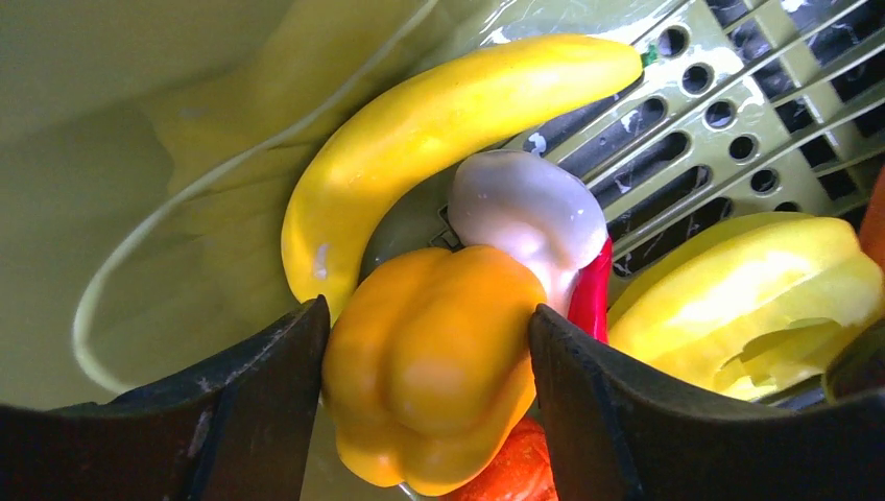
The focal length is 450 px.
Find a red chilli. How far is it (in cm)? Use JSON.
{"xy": [592, 297], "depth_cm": 15.3}
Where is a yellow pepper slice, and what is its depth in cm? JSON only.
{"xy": [751, 292], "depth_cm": 13.7}
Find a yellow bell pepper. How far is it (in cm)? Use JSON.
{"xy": [433, 386], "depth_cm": 11.5}
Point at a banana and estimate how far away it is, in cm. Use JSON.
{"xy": [417, 125], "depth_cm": 14.6}
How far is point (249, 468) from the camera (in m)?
0.088
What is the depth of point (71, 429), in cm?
4.6
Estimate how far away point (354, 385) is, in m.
0.123
